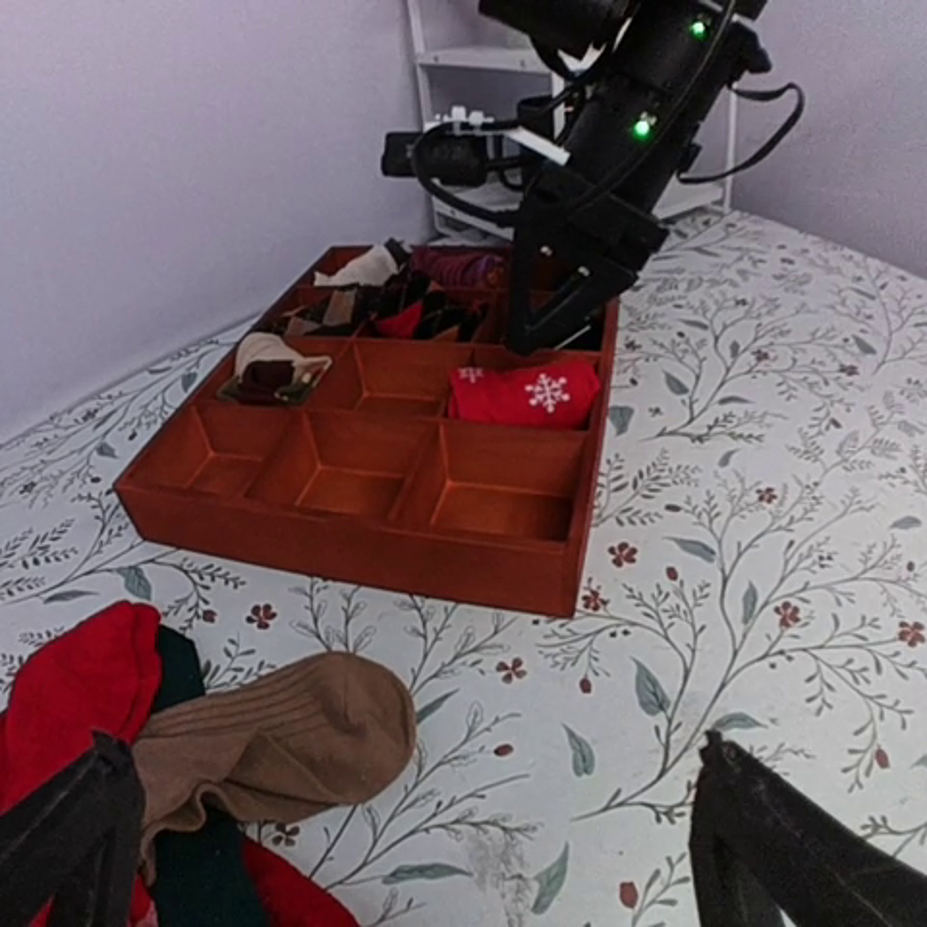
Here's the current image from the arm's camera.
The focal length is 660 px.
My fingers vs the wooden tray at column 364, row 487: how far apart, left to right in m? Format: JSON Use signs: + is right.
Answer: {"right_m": -0.030}
